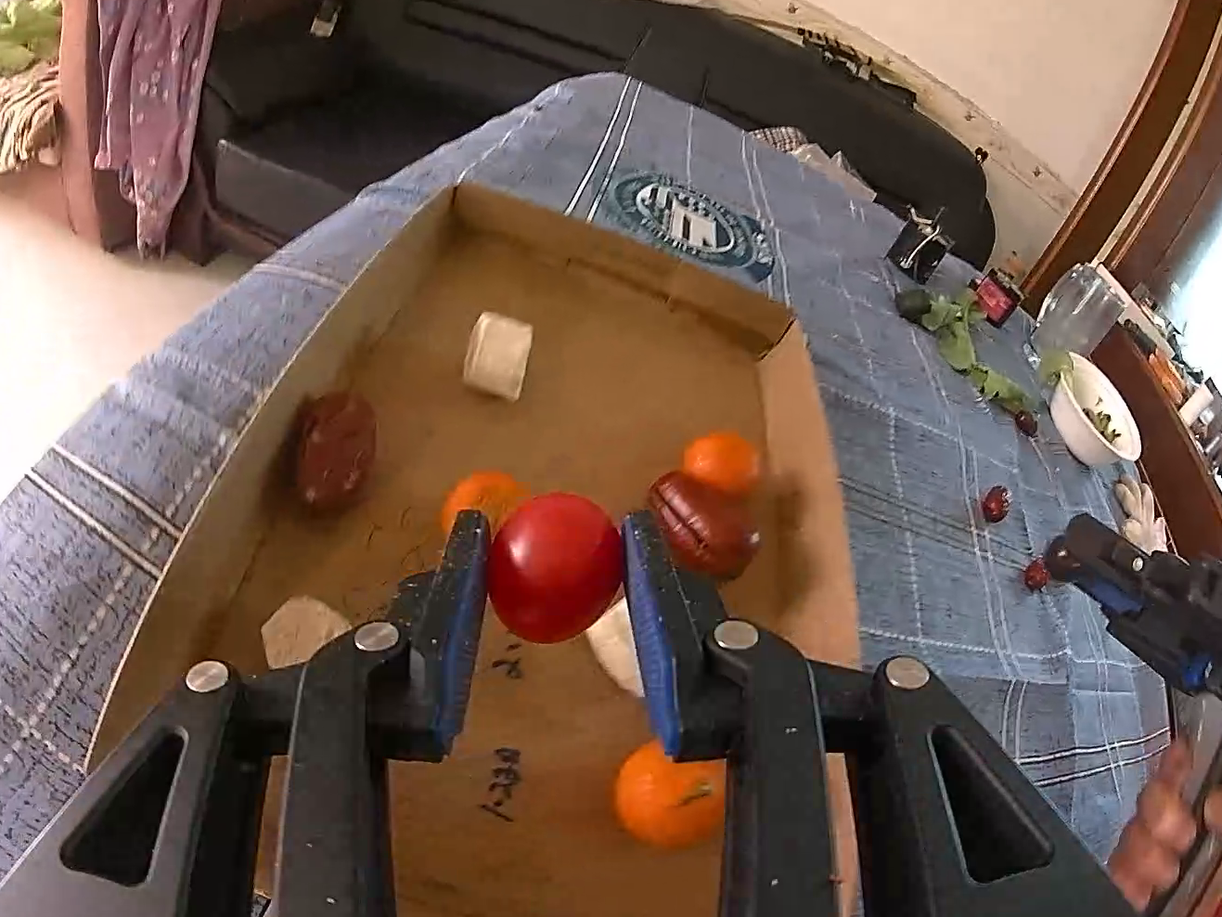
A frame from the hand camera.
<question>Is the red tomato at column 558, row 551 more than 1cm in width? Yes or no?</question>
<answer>Yes.</answer>
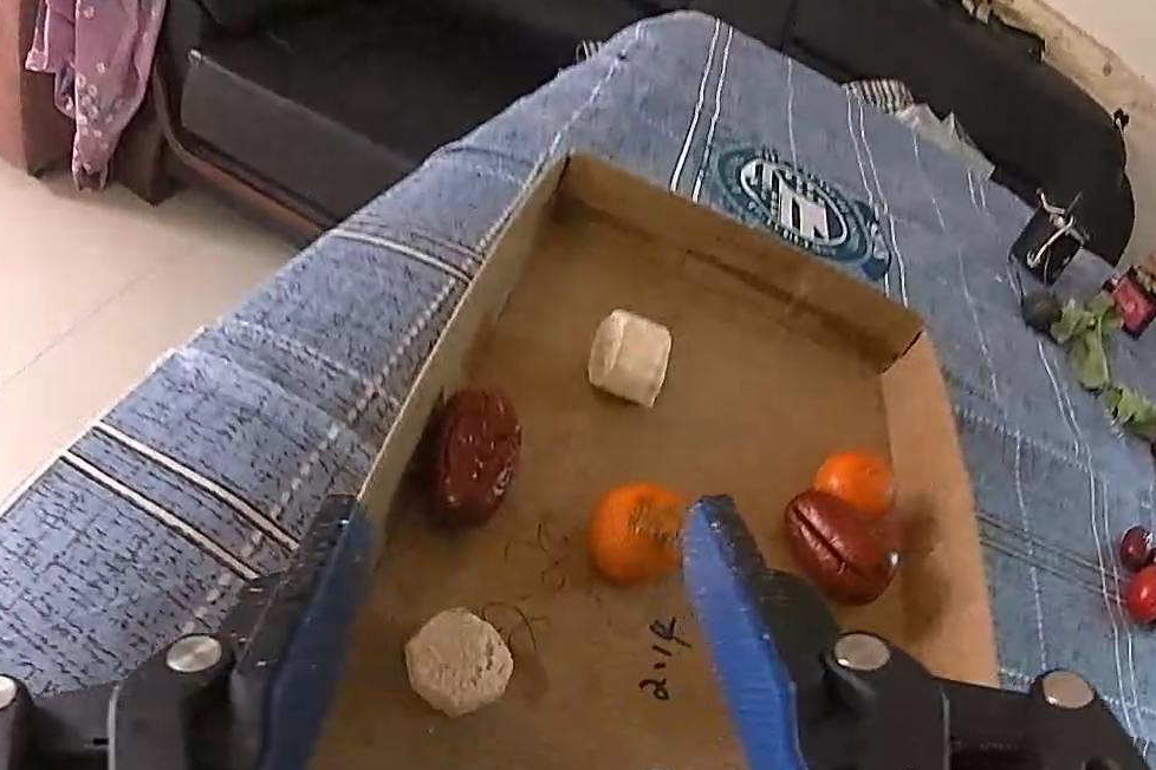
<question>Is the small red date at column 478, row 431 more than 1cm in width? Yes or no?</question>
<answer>Yes.</answer>
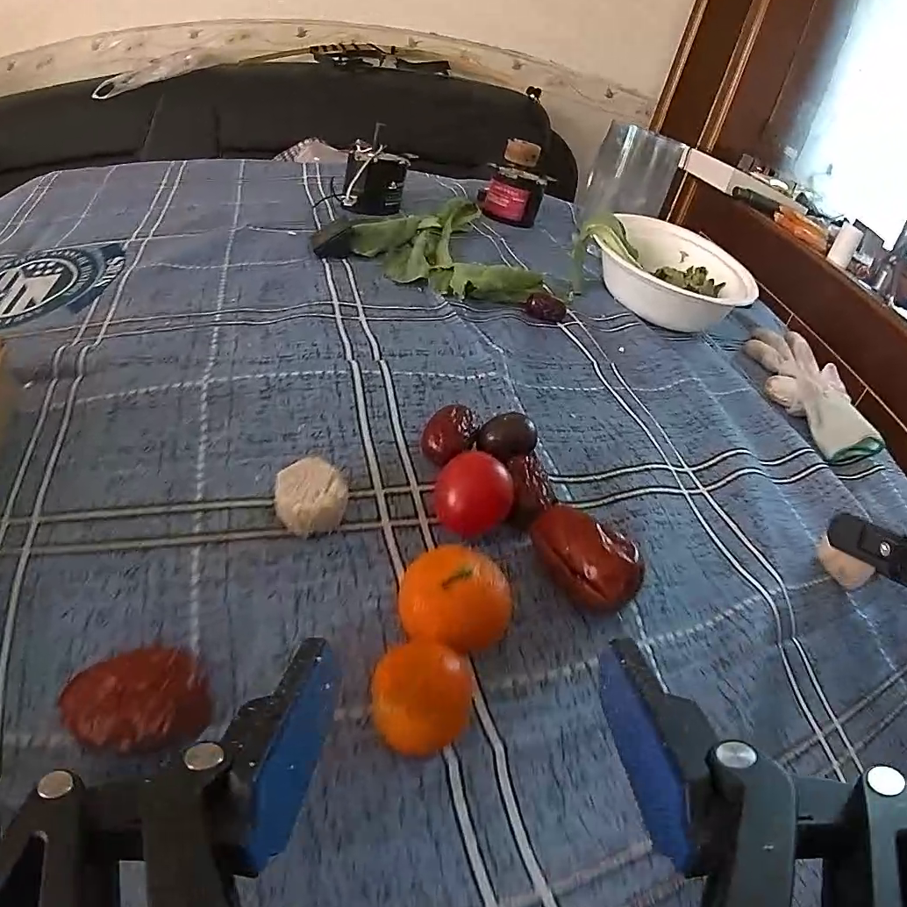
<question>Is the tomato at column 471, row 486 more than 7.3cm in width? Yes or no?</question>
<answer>No.</answer>
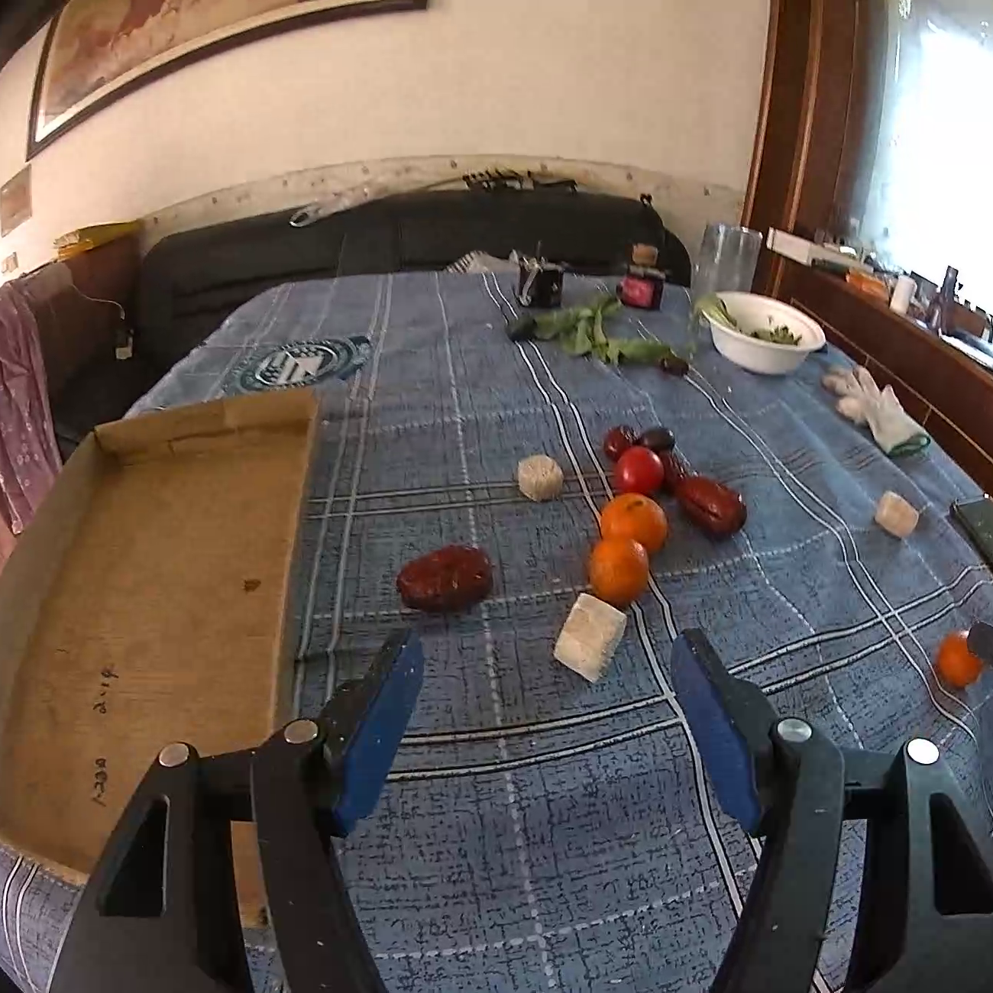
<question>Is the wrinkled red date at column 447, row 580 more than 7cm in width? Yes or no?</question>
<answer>No.</answer>
